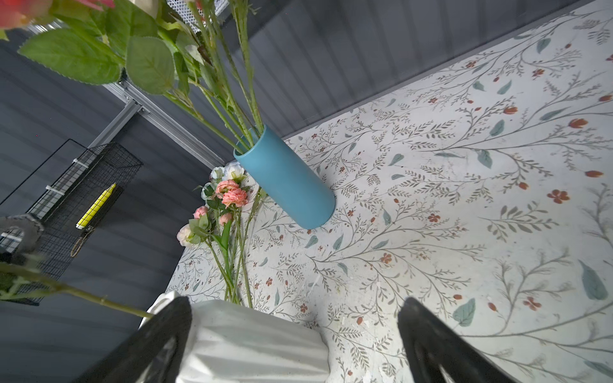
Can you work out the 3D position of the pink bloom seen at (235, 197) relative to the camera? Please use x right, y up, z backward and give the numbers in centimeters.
(-18.1, -3.0, -64.7)
